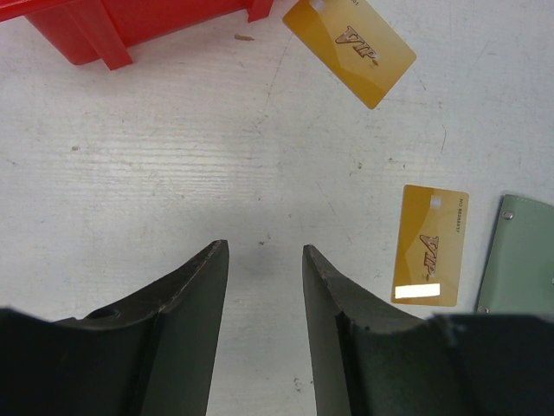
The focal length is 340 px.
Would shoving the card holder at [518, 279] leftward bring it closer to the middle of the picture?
yes
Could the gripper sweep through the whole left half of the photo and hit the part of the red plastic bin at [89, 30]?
yes
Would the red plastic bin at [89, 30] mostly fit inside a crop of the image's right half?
no
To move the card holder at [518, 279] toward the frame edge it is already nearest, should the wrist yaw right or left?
left
